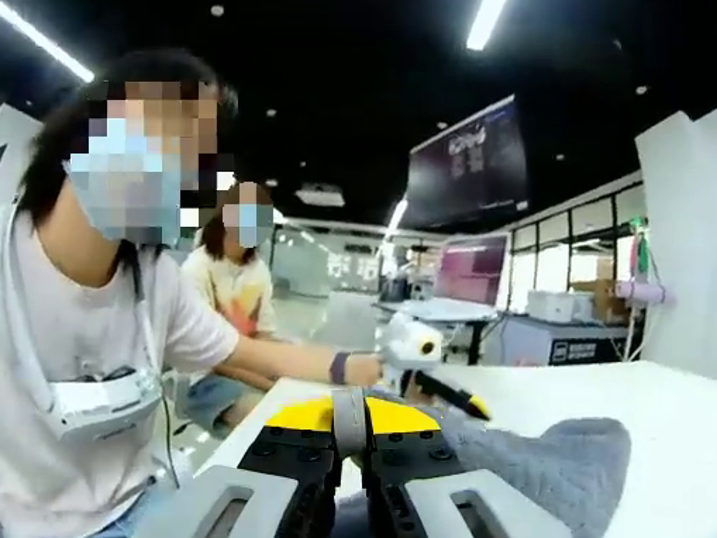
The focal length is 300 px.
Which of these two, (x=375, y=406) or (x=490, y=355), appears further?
(x=490, y=355)

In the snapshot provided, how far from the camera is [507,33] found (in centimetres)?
141.5

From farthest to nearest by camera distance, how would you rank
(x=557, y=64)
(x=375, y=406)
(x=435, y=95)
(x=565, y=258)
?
(x=565, y=258), (x=435, y=95), (x=557, y=64), (x=375, y=406)

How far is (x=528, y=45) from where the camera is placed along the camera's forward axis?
1.459m

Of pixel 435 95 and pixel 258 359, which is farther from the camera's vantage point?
pixel 435 95

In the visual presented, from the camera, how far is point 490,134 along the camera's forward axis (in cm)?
76.1

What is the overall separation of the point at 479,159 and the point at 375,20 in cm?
162.9

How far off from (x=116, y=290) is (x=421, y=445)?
355 mm

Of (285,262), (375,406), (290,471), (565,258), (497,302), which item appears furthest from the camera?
(285,262)

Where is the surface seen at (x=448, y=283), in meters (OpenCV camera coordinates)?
(0.315, 0.052, 1.010)

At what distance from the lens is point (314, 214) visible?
5.199m

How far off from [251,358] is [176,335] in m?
0.153

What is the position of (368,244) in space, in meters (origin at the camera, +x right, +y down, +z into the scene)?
(0.174, -0.427, 5.175)

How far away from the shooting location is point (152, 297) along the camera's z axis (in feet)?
1.073

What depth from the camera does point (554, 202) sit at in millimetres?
4138

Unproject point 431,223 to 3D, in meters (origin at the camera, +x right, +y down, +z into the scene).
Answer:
(0.266, -0.164, 1.049)

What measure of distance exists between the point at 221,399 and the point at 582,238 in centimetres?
471.4

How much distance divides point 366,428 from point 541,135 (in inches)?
138.42

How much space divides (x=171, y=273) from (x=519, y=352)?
8.218ft

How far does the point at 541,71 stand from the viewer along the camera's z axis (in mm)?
1668

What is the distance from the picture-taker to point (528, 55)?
1561 millimetres

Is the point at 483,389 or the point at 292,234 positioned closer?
the point at 483,389

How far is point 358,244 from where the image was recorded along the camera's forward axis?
203.70 inches
